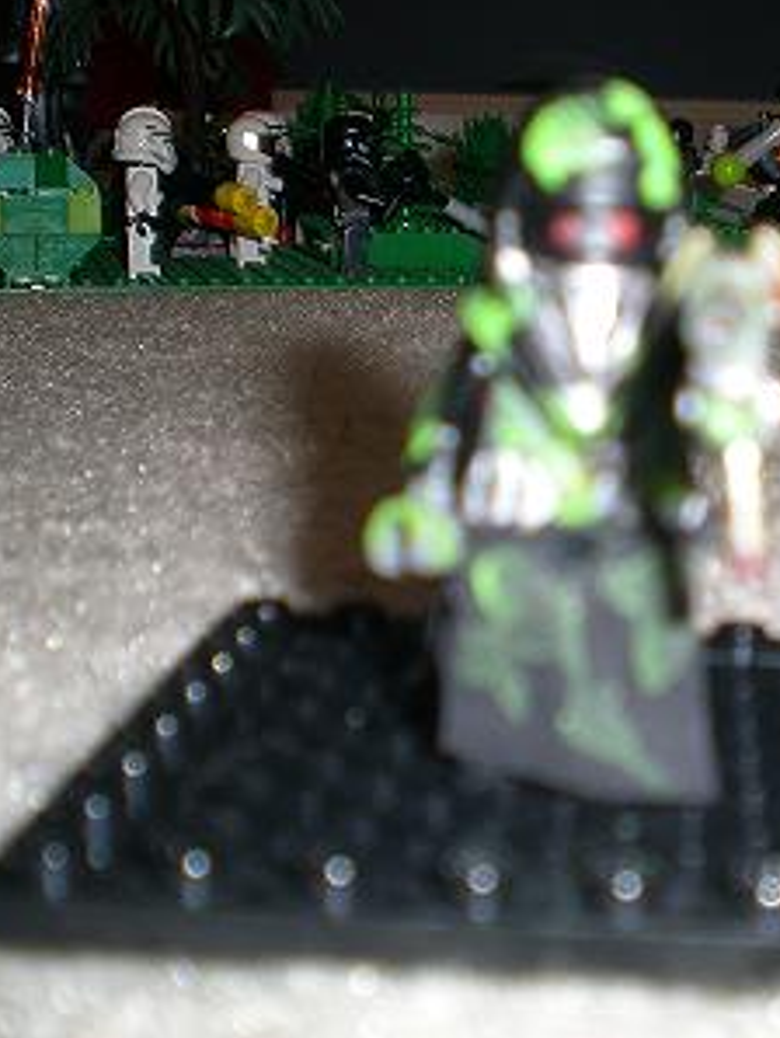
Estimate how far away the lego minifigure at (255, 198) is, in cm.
52.0
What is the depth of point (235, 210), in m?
0.498
